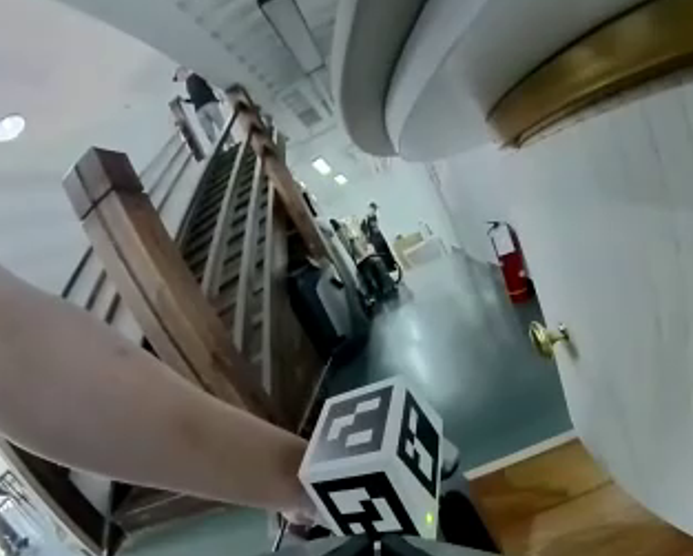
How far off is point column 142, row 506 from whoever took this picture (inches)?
48.3

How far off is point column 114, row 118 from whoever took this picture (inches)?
128.7

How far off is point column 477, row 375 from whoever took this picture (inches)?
49.0

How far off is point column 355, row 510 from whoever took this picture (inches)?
6.0

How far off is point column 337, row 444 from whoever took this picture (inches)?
6.7

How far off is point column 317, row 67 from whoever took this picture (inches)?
109.5

